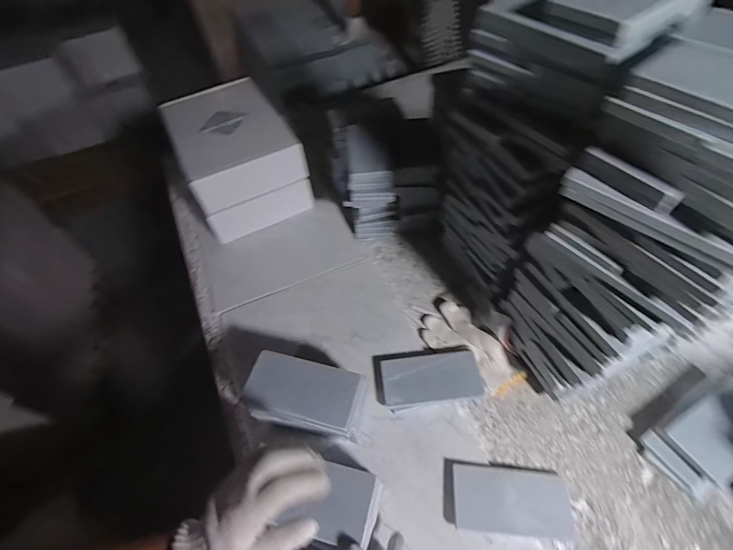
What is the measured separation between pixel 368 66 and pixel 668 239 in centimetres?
177.8

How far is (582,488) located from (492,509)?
0.431ft

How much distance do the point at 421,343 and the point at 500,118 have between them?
1.238ft

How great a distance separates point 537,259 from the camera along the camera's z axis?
482mm

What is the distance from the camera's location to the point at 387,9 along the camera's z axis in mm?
1648

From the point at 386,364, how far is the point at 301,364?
15.3cm

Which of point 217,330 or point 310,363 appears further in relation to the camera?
point 217,330

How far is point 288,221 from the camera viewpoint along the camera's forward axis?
0.86 m

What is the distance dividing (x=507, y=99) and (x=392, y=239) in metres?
0.41

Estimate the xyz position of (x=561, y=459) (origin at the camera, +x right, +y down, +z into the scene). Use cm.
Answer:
(27.7, 26.2, 53.7)

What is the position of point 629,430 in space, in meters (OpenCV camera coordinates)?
(0.386, 0.228, 0.554)

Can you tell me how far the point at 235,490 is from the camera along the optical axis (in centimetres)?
34.2

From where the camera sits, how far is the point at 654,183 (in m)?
0.30

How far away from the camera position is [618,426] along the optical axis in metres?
0.56

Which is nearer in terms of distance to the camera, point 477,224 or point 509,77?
point 509,77

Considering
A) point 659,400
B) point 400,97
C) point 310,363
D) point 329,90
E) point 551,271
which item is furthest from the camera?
point 329,90

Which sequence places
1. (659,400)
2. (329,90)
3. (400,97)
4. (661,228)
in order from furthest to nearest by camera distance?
(329,90) > (400,97) > (659,400) > (661,228)

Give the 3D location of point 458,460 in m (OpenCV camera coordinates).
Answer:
(0.130, 0.262, 0.532)

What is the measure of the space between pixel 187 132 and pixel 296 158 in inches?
10.16

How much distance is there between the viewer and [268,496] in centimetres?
33.3

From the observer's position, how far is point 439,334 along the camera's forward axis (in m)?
0.66

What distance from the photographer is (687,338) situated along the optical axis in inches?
21.50
